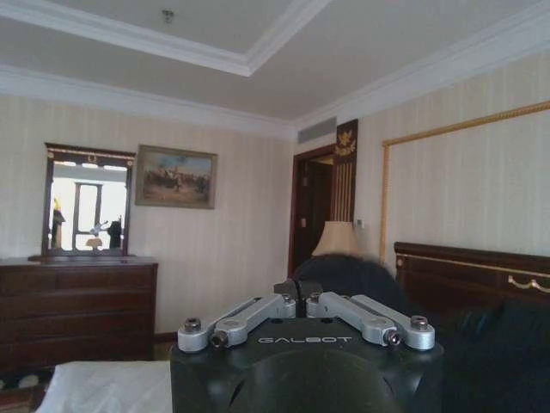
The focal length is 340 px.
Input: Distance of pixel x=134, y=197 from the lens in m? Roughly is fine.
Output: About 3.3 metres
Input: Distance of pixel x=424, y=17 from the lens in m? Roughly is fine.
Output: About 1.9 metres
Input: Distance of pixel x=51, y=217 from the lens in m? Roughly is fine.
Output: About 2.9 metres
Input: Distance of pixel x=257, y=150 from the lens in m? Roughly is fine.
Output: About 3.9 metres
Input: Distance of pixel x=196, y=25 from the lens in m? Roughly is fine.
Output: About 2.2 metres
